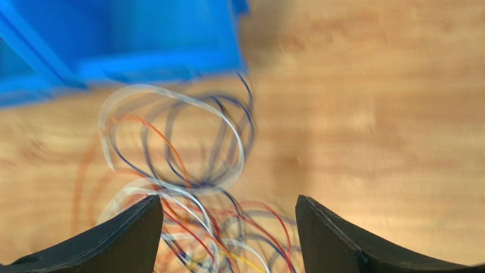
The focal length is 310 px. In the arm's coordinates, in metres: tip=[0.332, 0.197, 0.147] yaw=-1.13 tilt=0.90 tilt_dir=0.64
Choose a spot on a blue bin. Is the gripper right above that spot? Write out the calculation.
Blue bin: pixel (89, 42)
Going straight down, the gripper lands at: (265, 186)
Gap right in the image ≈ -0.147 m
Gap up in the image ≈ 0.128 m
Image right, in the arm's axes = (cos(yaw), sin(yaw)) = (cos(-1.13), sin(-1.13)) = (0.427, -0.904)
Image up, in the arm's axes = (-sin(yaw), cos(yaw)) = (0.904, 0.427)
Move = gap right · image right + gap up · image up = -0.147 · (0.427, -0.904) + 0.128 · (0.904, 0.427) = (0.053, 0.188) m
Goal = tip + move = (0.332, 0.197) + (0.053, 0.188) = (0.385, 0.385) m
Distance to move = √(0.053² + 0.188²) = 0.195 m
Lined up (within 0.02 m)? 0.195 ≥ 0.02, so no
